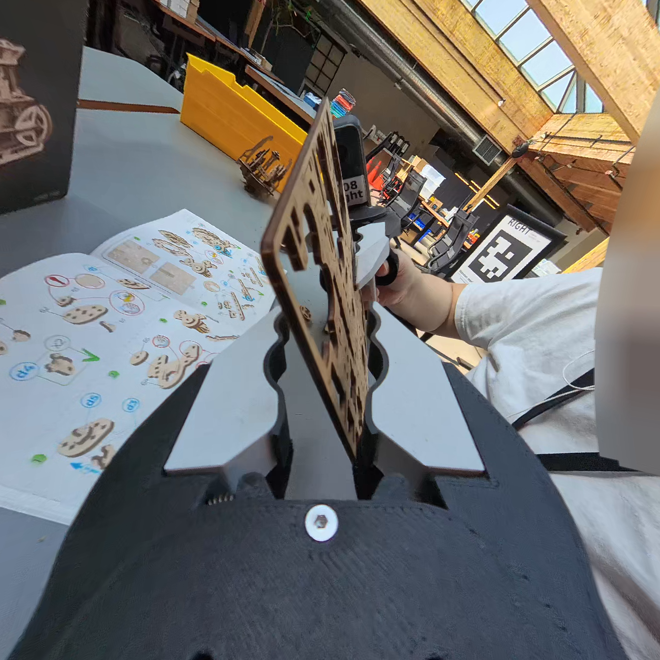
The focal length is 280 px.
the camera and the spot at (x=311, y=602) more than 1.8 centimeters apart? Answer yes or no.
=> Yes.
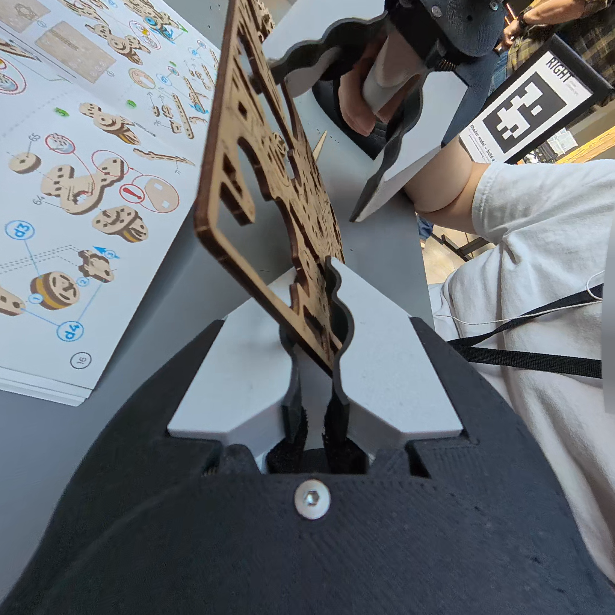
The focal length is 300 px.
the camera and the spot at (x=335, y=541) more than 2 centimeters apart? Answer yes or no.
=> Yes.
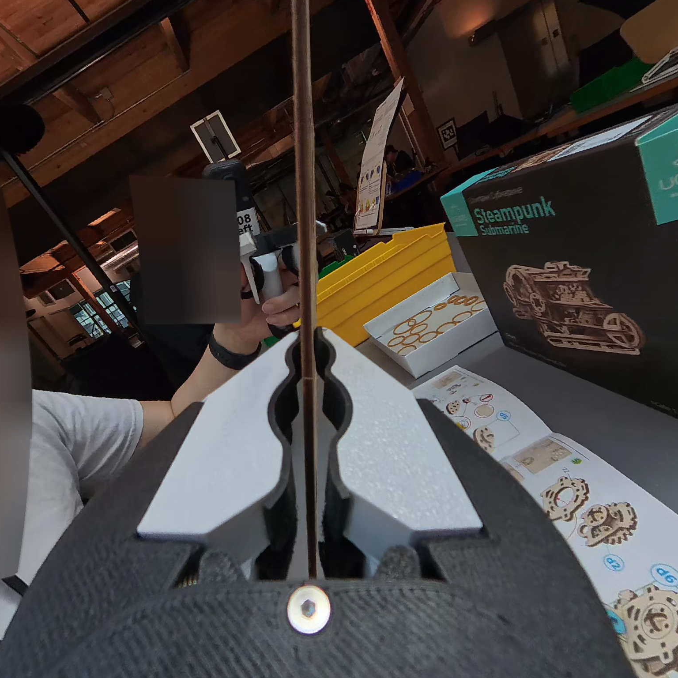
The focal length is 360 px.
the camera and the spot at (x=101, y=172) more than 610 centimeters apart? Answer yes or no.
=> No.
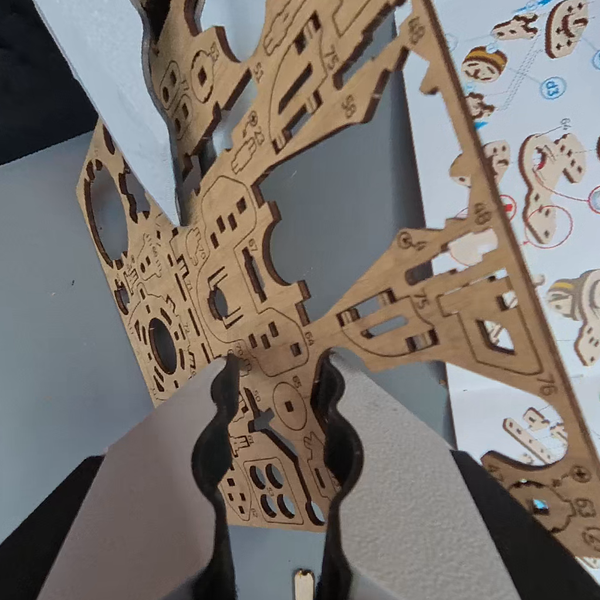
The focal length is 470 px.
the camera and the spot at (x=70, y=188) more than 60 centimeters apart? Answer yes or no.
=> No.
